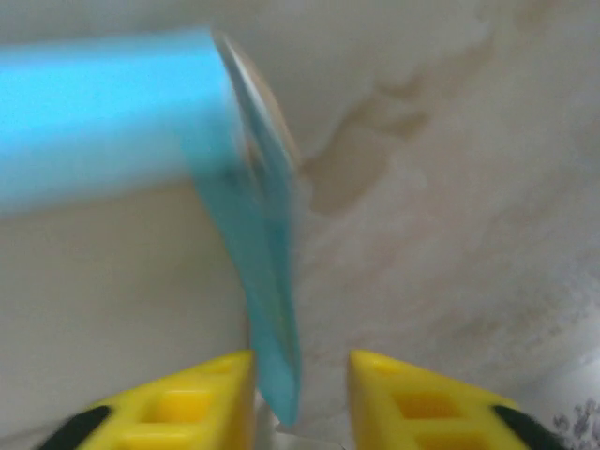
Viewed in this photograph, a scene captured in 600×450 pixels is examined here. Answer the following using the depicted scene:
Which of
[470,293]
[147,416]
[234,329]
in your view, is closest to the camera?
[147,416]

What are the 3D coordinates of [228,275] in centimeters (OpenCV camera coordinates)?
(-2.2, 1.4, 11.3)

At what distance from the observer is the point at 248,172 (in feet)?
0.276

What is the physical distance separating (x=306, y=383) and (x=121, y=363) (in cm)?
9.9

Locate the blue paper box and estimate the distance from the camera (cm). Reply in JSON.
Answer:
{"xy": [112, 112], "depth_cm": 6.3}

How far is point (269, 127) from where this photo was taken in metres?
0.078

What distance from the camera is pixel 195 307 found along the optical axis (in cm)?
11.9

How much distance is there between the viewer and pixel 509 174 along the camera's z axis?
0.125 metres

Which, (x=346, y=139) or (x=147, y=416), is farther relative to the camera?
(x=346, y=139)

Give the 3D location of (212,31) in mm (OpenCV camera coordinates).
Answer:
(-16, -36, 66)

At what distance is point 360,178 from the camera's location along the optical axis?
0.339ft

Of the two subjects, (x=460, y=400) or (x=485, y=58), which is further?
(x=485, y=58)

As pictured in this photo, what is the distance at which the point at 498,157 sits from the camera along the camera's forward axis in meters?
0.117

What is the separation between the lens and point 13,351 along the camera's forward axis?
10.6 centimetres

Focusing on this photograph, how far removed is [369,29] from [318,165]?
0.109ft

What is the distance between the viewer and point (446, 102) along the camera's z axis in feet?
0.310

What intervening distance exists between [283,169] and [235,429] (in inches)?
2.21
